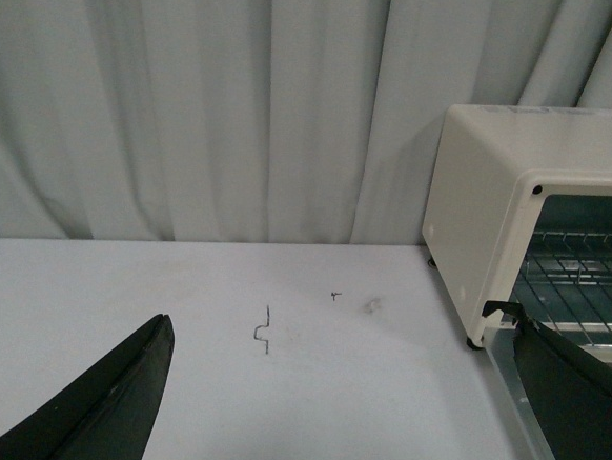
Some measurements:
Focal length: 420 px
### Can you tell how far point (338, 364) is from the camera? Reply in plain English.
0.413 m from the camera.

### Depth estimate for point (271, 323), please. Reply in plain English.
I'd say 0.458 m.

### Which is farther away in this picture, point (3, 212) or point (271, 48)? Reply in plain English.
It would be point (3, 212).

### whats closer to the camera point (396, 86) or point (507, 446)
Reply in plain English.
Looks like point (507, 446).

### Give me the range from the camera to point (41, 146). Reply in plain English.
Close to 0.502 m.

